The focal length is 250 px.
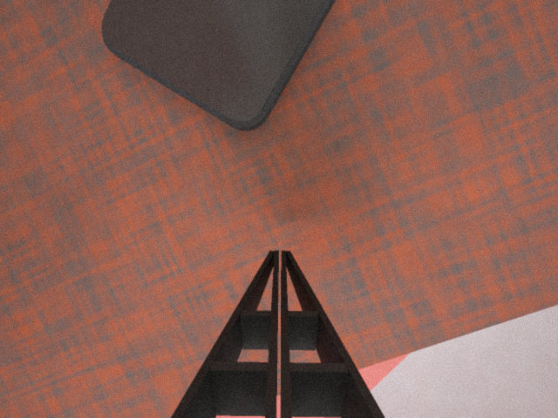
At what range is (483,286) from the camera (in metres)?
0.098

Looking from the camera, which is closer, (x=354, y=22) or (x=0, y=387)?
(x=354, y=22)

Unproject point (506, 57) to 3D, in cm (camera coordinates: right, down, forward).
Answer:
(8.3, -5.6, 9.0)

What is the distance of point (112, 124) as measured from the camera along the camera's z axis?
108 millimetres

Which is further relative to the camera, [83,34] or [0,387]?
[0,387]

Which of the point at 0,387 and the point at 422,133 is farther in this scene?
the point at 0,387

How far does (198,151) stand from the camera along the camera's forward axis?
0.344 feet

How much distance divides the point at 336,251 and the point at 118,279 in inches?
3.94

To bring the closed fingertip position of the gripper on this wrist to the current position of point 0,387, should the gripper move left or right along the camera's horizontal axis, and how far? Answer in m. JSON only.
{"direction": "left", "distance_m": 0.142}

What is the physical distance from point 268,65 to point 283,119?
0.065ft

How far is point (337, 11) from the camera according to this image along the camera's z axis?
0.095 m

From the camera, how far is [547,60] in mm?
89

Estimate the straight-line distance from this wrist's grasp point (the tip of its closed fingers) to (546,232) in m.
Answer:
0.102

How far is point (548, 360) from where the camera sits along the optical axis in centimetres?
35.8

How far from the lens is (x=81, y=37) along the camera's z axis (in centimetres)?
10.6

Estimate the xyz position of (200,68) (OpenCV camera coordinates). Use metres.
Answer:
(-0.030, -0.053, 0.094)

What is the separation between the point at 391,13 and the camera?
9.3cm

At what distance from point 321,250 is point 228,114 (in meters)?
0.065

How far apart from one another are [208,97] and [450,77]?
0.300 ft

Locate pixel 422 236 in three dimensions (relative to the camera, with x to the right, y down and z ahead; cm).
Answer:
(5.7, 1.1, 9.9)

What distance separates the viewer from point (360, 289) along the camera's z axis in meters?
0.103

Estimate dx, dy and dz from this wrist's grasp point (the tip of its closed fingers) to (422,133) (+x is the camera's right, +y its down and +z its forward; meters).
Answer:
(0.055, -0.046, 0.011)

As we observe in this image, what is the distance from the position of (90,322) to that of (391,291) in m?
0.138
